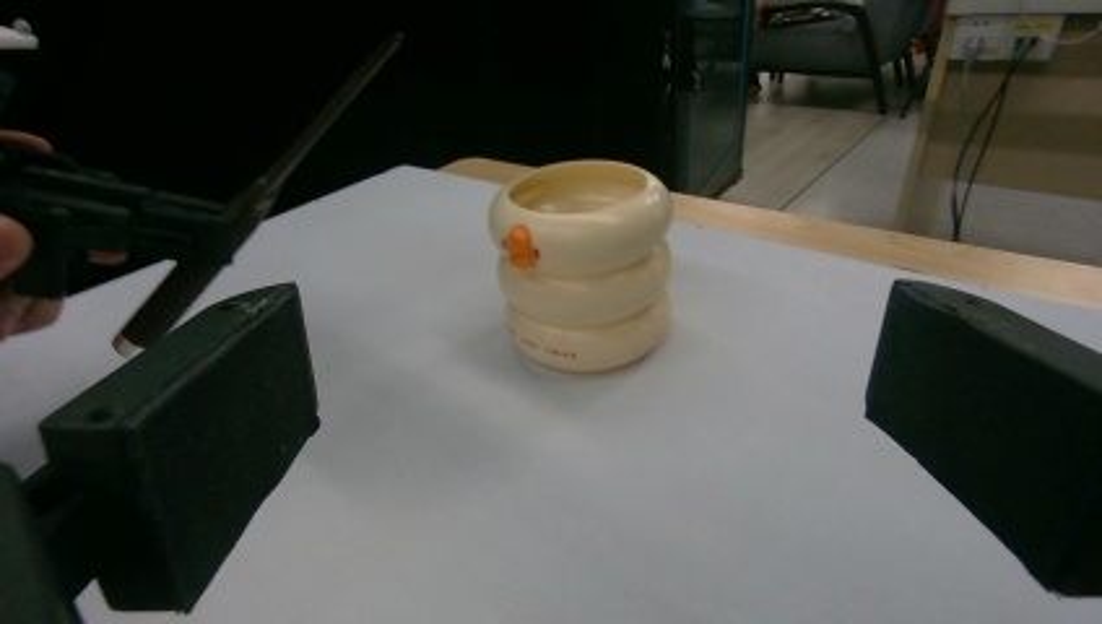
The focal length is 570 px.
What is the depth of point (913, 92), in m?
3.16
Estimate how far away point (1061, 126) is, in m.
1.16
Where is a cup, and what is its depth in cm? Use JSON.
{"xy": [583, 263], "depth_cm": 28.8}
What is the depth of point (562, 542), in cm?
24.2
